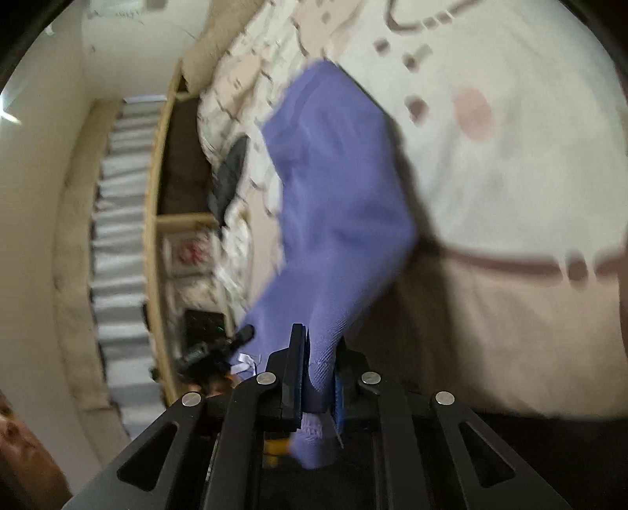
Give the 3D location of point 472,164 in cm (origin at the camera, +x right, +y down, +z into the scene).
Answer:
(8.8, -5.9, 10.6)

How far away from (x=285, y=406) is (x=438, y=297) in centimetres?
11.1

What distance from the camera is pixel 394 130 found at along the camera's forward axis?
15.6 cm

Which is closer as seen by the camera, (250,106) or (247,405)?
(247,405)

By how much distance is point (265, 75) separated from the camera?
45.5cm

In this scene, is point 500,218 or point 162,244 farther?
point 162,244

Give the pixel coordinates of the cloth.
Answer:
(337, 196)

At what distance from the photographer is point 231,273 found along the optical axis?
55.0 cm

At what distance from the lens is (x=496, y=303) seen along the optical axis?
98mm

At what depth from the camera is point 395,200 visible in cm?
14.5

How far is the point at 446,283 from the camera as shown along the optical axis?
0.425ft

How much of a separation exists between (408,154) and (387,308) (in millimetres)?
115

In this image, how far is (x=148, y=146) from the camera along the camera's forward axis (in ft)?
3.008

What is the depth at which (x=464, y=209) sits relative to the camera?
0.115m

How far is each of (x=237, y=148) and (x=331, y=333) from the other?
28.22 inches

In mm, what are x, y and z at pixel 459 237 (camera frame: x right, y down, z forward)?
(81, -19, 121)

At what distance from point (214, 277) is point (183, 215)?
0.271m

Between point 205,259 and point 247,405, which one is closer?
point 247,405
